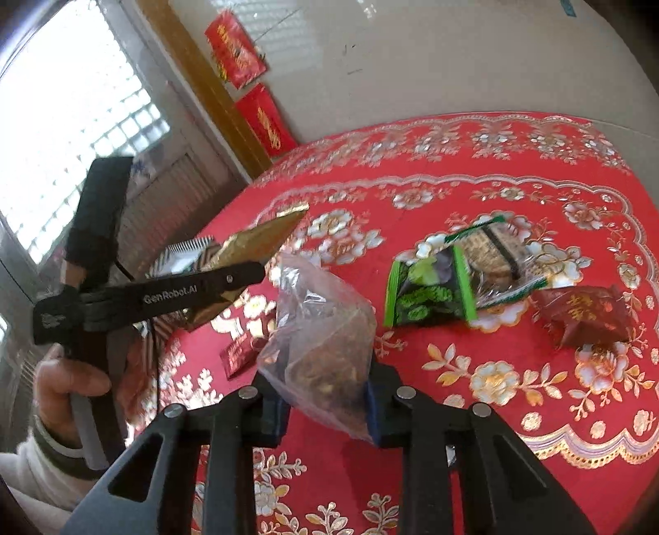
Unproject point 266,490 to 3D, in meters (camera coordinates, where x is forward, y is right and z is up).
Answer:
(0.126, -0.042, -0.147)

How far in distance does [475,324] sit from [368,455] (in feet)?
0.357

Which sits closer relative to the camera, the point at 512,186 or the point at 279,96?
the point at 512,186

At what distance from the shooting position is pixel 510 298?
13.9 centimetres

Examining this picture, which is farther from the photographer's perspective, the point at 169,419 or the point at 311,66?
the point at 311,66

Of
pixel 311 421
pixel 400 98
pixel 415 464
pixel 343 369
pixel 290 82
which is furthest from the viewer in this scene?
pixel 290 82

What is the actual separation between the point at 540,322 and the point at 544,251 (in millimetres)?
68

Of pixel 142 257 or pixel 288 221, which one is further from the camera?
pixel 142 257

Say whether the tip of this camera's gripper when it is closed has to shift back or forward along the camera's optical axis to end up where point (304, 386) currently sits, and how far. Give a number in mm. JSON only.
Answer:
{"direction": "back", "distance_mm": 48}

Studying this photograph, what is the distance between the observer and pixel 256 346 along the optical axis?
0.216 m

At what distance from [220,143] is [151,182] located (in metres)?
0.281

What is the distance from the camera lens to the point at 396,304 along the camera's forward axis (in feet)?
0.553

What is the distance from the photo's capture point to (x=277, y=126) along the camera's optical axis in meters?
0.690

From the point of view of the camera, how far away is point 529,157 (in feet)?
0.734

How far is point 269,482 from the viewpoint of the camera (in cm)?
13.0

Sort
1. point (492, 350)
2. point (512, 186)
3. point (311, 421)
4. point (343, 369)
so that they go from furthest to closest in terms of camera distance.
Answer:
point (512, 186)
point (311, 421)
point (492, 350)
point (343, 369)

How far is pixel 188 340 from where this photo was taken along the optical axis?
28.5 cm

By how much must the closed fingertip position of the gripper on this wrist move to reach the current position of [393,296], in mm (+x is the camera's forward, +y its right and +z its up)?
(48, 47, 24)

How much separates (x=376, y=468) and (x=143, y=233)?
799 mm

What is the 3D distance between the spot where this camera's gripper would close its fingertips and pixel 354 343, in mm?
40

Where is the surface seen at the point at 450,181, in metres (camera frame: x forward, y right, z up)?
(0.262, 0.149, 0.116)

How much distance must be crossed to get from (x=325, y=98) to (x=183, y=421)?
72.5cm

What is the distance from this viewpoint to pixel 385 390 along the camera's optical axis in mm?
83

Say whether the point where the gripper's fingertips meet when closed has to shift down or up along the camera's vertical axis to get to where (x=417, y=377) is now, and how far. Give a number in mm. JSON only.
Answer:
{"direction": "down", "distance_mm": 26}

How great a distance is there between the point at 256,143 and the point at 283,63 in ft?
1.102

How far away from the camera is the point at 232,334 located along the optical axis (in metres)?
0.253

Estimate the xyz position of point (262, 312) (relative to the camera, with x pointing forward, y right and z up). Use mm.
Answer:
(255, -67, -36)
